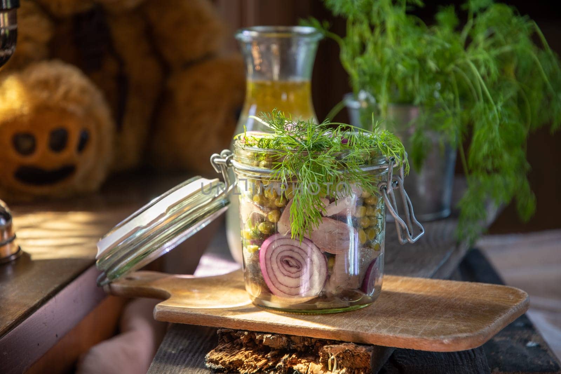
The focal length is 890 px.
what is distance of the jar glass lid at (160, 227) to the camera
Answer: I'd say 0.628 m.
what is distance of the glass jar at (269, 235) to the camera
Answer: I'd say 0.584 m.
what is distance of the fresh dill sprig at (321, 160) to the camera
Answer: I'd say 0.562 m.
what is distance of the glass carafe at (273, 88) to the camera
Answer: I'd say 0.746 m.
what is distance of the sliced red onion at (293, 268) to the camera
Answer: I'd say 0.575 m.
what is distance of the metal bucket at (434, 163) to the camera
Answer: I'd say 0.856 m.
